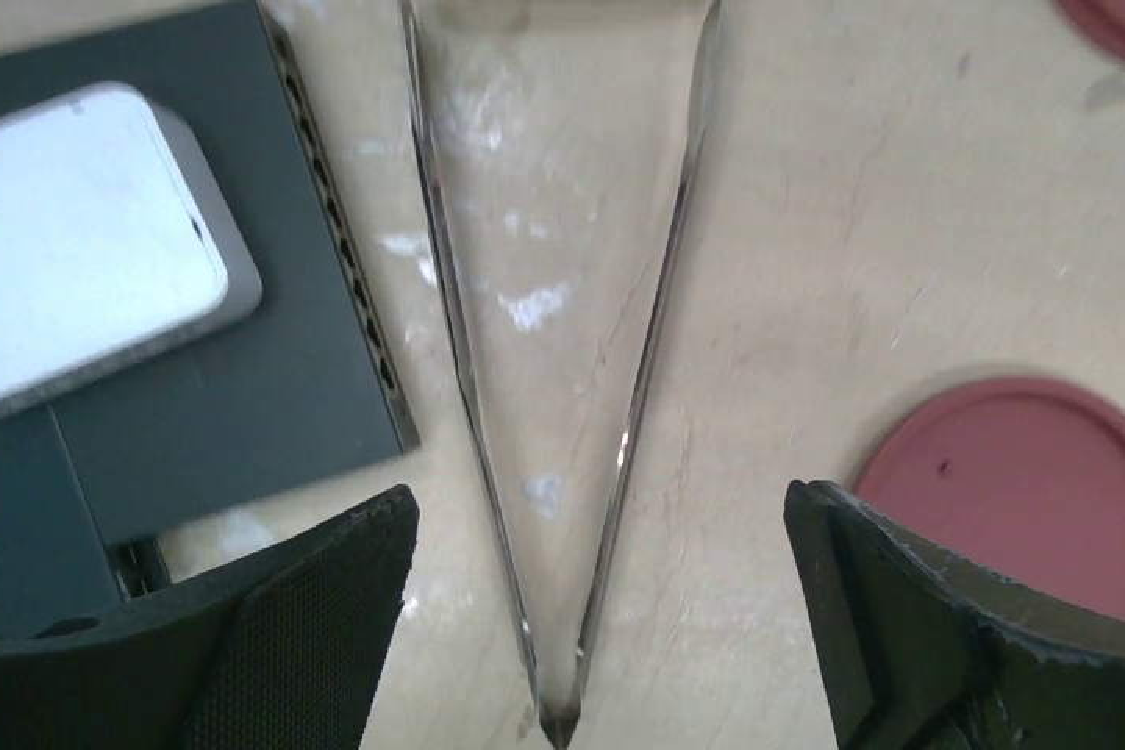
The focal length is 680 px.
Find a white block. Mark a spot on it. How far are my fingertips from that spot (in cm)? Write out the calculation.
Where the fingertips would meet: at (615, 489), depth: about 14.8 cm
White block: at (86, 235), depth: about 19.3 cm
Ahead = object depth - fingertip depth = 19.3 - 14.8 = 4.5 cm
Right of the fingertips: about -15.5 cm
Down from the fingertips: about -6.6 cm
Distance = sqrt(ahead^2 + right^2 + down^2) = sqrt(4.5^2 + (-15.5)^2 + (-6.6)^2) = 17.4 cm
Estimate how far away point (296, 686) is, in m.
0.09
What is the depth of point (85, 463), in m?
0.22
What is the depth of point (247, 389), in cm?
22.0
